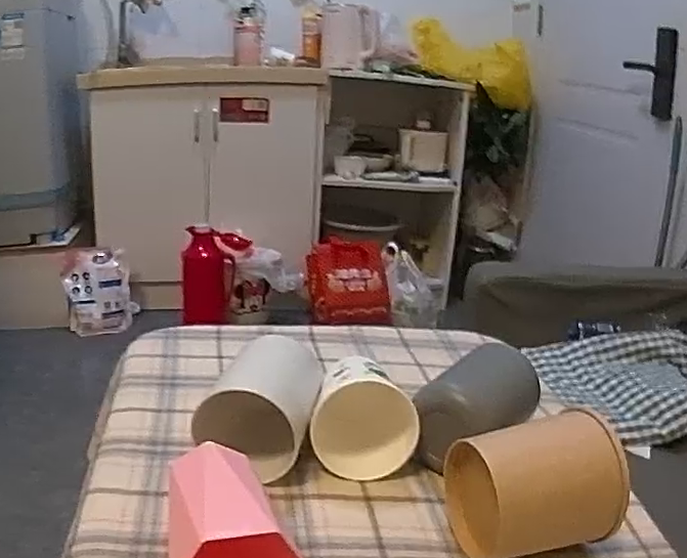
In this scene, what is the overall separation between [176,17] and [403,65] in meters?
0.808

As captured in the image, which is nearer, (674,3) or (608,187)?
(674,3)

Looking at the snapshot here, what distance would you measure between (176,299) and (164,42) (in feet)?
3.135

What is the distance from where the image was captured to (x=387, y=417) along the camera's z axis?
405mm

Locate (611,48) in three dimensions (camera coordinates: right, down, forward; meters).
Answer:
(0.826, -0.740, 1.724)

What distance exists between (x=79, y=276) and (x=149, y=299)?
274mm

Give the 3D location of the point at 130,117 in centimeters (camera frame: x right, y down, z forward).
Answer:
(-61.8, -51.7, 181.1)

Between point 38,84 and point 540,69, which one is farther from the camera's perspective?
point 540,69

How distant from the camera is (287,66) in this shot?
74.50 inches

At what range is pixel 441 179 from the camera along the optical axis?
2.151m

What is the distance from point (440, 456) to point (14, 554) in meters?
0.876

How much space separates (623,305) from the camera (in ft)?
3.939

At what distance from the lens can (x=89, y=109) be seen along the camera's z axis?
5.841 feet

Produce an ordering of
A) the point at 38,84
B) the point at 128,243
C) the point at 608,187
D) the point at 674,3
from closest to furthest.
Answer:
1. the point at 674,3
2. the point at 38,84
3. the point at 608,187
4. the point at 128,243

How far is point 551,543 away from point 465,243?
2.073m

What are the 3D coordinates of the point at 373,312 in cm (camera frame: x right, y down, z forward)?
(9.1, 10.2, 194.0)

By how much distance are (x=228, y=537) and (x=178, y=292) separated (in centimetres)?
179.9

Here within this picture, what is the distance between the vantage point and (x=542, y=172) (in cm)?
219.2

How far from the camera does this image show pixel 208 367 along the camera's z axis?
1.794 ft

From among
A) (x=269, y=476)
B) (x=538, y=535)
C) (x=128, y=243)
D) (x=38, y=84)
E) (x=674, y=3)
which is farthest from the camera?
(x=128, y=243)

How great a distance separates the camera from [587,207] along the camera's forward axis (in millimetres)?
1894

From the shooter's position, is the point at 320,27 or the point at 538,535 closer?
the point at 538,535

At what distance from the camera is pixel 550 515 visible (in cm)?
32.0
